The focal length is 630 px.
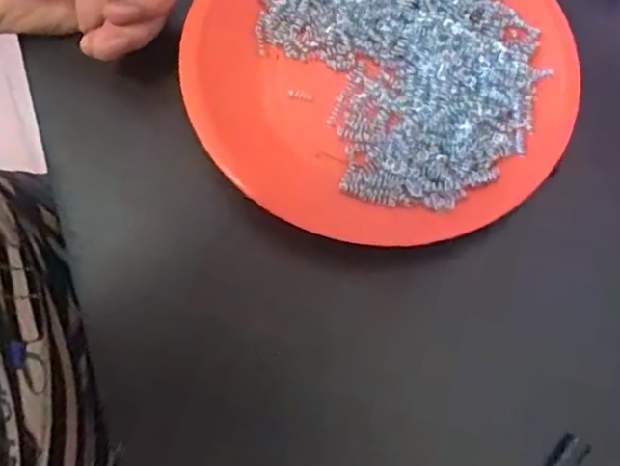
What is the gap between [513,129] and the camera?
303mm

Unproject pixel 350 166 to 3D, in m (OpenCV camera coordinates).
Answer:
(0.021, -0.035, 0.311)

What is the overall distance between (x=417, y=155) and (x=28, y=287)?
0.187 metres

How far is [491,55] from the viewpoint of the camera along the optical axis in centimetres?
31.5

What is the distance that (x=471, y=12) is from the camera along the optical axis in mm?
323

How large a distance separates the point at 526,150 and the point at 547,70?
0.048 metres

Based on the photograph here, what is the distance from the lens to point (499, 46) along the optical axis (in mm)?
317

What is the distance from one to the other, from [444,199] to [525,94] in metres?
0.073

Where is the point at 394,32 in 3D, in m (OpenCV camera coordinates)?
(0.046, -0.108, 0.320)

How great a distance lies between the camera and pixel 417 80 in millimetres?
315

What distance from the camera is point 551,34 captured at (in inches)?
12.33

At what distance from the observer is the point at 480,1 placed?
32.5cm

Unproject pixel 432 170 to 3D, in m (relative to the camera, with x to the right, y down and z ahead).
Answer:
(0.060, -0.032, 0.298)

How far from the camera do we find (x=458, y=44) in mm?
315

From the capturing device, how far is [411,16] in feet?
1.050

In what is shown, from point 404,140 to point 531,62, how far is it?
0.082m
